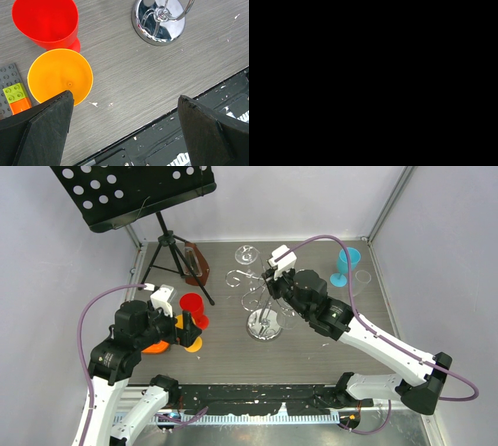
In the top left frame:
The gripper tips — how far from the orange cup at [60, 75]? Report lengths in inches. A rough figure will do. 8 inches.
